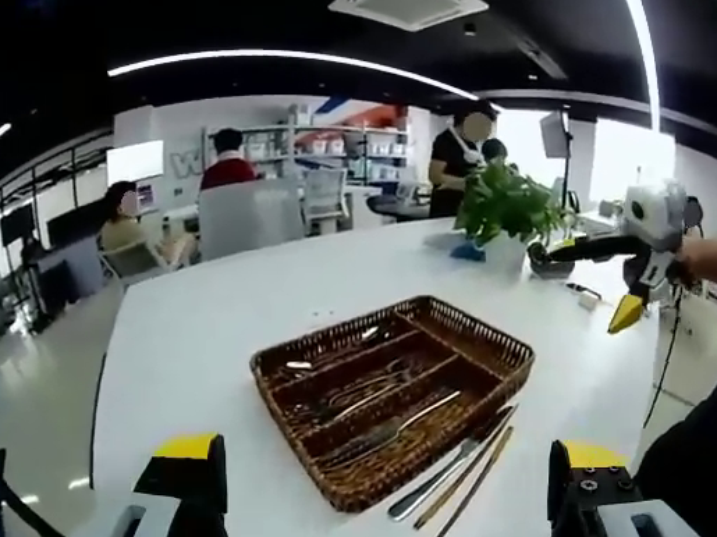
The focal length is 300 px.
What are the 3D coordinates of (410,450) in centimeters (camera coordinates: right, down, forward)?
(5.4, 20.4, 28.1)

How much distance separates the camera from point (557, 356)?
421 mm

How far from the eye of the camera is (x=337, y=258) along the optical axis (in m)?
0.94

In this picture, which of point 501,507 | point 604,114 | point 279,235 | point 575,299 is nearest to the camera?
point 501,507

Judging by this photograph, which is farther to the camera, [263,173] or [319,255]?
[263,173]

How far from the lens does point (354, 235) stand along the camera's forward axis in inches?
47.64

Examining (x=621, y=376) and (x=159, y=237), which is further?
(x=159, y=237)

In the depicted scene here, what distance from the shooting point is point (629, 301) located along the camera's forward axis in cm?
19.5

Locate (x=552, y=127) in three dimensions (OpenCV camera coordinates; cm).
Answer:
(139.8, -111.9, 166.3)

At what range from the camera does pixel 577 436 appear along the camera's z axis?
0.26 metres

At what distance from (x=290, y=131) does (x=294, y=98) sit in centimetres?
76.7

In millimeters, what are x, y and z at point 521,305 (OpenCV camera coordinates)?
(385, 82, 614)

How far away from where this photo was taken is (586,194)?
11.988 ft

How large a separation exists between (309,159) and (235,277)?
5.12 meters

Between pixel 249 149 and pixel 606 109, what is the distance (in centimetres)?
623.7

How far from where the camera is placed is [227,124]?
4.68 metres

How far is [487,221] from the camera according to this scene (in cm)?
78.4

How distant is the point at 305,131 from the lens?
17.125ft

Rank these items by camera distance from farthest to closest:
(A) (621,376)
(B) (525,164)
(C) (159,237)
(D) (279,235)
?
1. (B) (525,164)
2. (C) (159,237)
3. (D) (279,235)
4. (A) (621,376)

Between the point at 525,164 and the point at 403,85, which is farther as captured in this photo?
the point at 403,85

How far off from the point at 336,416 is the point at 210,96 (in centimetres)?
589.1

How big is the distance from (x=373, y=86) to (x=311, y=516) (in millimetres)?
6457

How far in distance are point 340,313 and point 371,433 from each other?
1.032ft
